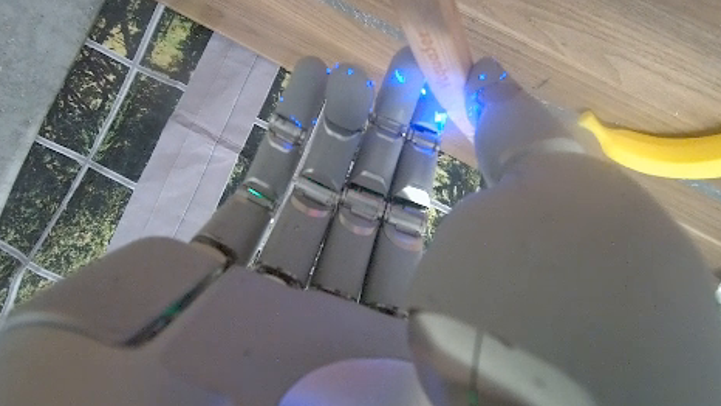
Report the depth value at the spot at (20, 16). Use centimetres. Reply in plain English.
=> In this image, the depth of the spot at (20, 16) is roughly 58.0 cm.
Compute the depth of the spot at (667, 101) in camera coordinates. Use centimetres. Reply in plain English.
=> The spot at (667, 101) lies at roughly 31.2 cm from the camera.
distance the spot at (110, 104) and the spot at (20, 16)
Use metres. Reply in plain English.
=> The vector from the spot at (110, 104) to the spot at (20, 16) has a length of 0.165 m.
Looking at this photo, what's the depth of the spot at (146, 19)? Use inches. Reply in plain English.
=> The range from the camera to the spot at (146, 19) is 27.3 in.
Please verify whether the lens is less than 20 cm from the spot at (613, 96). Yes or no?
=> No.
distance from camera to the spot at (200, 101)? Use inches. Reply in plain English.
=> From the lens, the spot at (200, 101) is about 26.5 in away.
